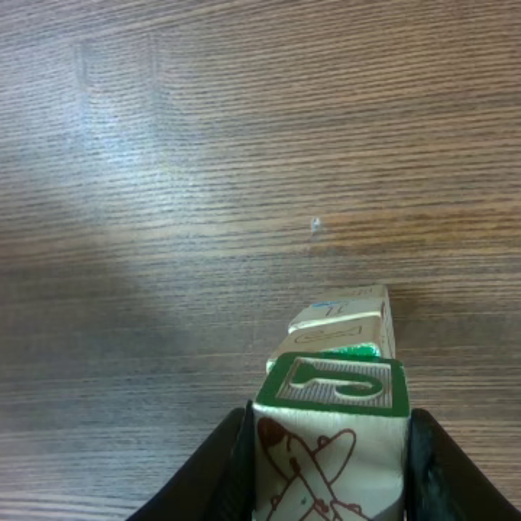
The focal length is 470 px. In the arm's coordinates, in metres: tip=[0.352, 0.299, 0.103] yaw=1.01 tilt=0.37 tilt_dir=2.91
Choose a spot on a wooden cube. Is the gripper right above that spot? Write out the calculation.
Wooden cube: pixel (330, 407)
Where the gripper would land: (330, 431)
Gap right in the picture ≈ 0.001 m
Gap up in the picture ≈ 0.008 m
Picture right, in the arm's axes = (cos(yaw), sin(yaw)) = (cos(1.01), sin(1.01)) = (0.532, 0.847)
Picture up, in the arm's axes = (-sin(yaw), cos(yaw)) = (-0.847, 0.532)
Move = gap right · picture right + gap up · picture up = 0.001 · (0.532, 0.847) + 0.008 · (-0.847, 0.532) = (-0.006, 0.005) m
Goal = tip + move = (0.352, 0.299) + (-0.006, 0.005) = (0.346, 0.304) m
Length of the move = √((-0.006)² + 0.005²) = 0.008 m
Lined up (within 0.02 m)? 0.008 < 0.02, so yes
